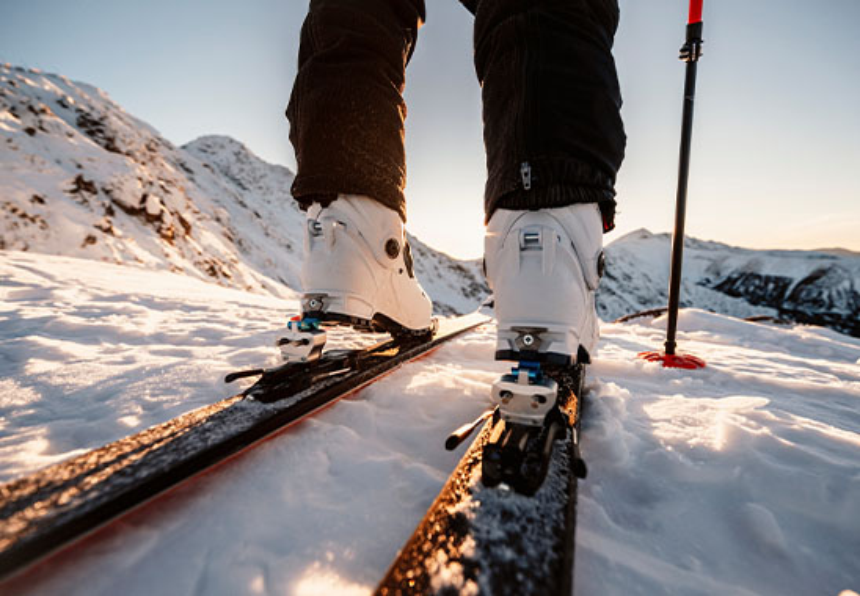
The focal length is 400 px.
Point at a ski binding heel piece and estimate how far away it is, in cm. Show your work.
Pixel: (524, 396)
Edges: (498, 405), (556, 383)
Apparent size = sqrt((556 - 498)^2 + (405 - 383)^2) = 62 px
True size ≈ 6.2 cm
Distance = focal length * true size / apparent size = 400 * 6.2 / 62 = 40.0 cm
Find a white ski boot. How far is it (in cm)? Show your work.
Pixel: (545, 283)
Edges: (545, 209), (546, 363)
Apparent size = sqrt((546 - 545)^2 + (363 - 209)^2) = 154 px
True size ≈ 17.6 cm
Distance = focal length * true size / apparent size = 400 * 17.6 / 154 = 45.7 cm
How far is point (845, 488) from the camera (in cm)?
36.4
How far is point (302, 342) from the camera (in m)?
0.583
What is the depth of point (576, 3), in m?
0.460
